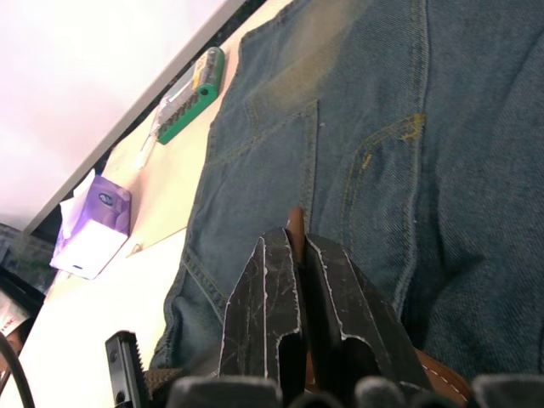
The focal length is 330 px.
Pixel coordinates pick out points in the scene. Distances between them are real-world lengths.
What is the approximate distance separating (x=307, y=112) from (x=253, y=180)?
0.243ft

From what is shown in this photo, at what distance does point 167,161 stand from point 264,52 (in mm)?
215

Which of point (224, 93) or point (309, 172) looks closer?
point (309, 172)

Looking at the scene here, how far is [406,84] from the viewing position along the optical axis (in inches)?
8.31

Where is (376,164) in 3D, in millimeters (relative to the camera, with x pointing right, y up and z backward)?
(61, 26, -199)

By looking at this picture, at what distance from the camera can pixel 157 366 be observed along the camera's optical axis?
0.253m

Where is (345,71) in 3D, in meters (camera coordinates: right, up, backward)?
(0.058, 0.110, -0.268)

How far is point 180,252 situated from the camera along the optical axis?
0.348 metres

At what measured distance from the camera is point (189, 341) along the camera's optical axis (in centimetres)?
25.0

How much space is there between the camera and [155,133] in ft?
1.952

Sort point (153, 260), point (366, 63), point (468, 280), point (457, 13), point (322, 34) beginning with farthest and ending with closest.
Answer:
point (153, 260) → point (322, 34) → point (366, 63) → point (457, 13) → point (468, 280)

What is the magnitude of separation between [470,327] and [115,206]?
474mm

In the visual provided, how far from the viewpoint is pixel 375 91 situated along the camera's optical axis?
23.1cm

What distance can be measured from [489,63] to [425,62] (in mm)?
40

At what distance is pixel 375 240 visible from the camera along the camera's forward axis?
0.577ft

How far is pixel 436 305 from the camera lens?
0.454ft

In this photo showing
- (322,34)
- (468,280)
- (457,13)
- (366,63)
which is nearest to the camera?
(468,280)

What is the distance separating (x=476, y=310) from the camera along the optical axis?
128mm

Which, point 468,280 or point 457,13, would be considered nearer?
point 468,280

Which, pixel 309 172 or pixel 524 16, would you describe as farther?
pixel 309 172

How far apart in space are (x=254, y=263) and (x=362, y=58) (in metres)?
0.236

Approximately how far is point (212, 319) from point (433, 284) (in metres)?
0.161

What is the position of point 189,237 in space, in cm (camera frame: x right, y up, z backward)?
(-8.1, -2.9, -32.6)
